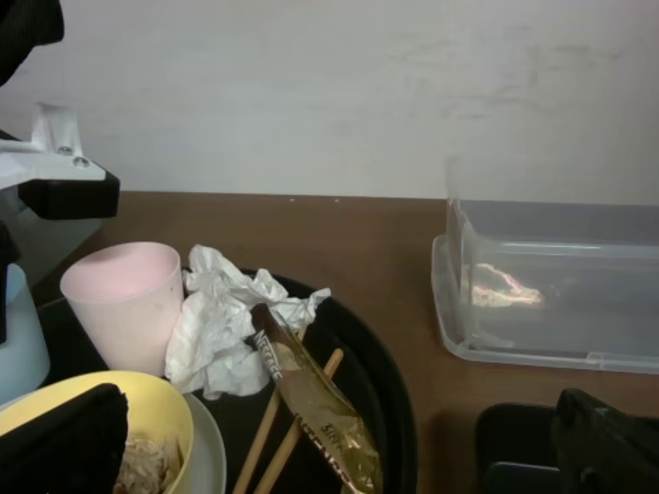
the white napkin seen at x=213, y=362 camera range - 31.1 cm
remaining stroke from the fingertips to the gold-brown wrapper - 12.3 cm
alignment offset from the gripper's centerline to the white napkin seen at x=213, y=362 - left 8.7 cm, then down 13.3 cm
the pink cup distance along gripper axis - 21.9 cm
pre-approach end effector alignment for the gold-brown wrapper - left 0.3 cm, then down 13.4 cm
